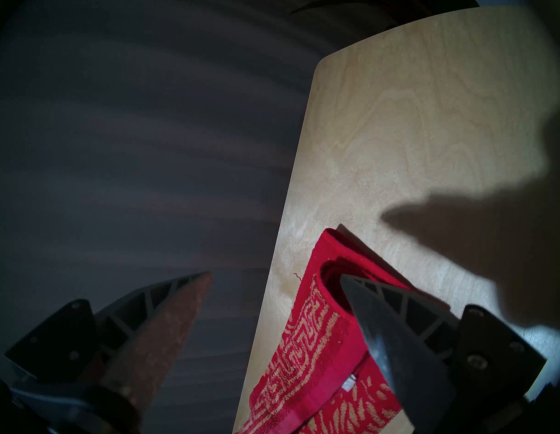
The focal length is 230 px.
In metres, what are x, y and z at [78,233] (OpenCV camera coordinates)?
(-0.660, 0.056, 0.634)

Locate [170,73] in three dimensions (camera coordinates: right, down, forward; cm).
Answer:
(-33.3, -44.0, 61.5)

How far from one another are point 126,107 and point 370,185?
0.732 metres

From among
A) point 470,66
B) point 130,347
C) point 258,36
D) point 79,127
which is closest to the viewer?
point 130,347

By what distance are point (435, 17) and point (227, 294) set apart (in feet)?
3.361

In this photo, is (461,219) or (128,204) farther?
(128,204)

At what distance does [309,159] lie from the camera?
29.4 cm

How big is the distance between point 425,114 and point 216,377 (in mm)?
1341

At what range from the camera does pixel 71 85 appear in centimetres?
49.8

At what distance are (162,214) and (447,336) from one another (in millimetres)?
822

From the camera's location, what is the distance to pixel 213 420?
1147mm

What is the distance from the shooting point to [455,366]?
0.047 meters

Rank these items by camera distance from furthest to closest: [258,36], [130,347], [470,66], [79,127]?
1. [258,36]
2. [79,127]
3. [470,66]
4. [130,347]

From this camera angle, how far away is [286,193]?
935 mm

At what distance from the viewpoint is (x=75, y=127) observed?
21.44 inches

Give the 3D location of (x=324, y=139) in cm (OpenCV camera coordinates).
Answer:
(5.4, -9.5, 27.1)

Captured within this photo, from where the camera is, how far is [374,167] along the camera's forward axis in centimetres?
20.3

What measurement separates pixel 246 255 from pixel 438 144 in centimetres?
86.1

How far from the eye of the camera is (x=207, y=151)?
742 mm

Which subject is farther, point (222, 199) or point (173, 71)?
point (222, 199)

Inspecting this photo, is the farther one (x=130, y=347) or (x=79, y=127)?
(x=79, y=127)

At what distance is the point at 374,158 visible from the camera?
0.669ft

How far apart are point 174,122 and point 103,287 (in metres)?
0.631
